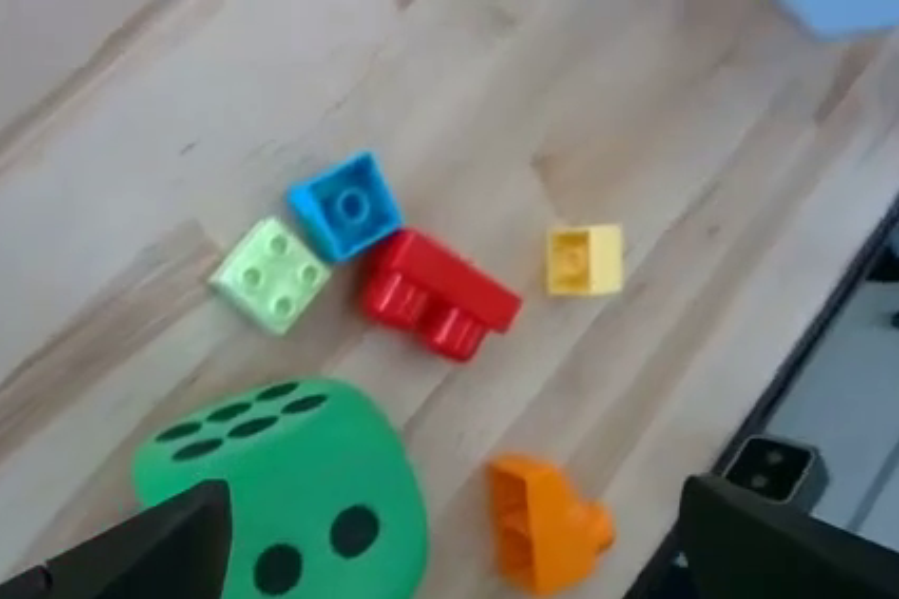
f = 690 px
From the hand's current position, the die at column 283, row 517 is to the left.
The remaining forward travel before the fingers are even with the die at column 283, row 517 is 0.084 m.
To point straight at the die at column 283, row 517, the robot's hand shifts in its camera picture down.
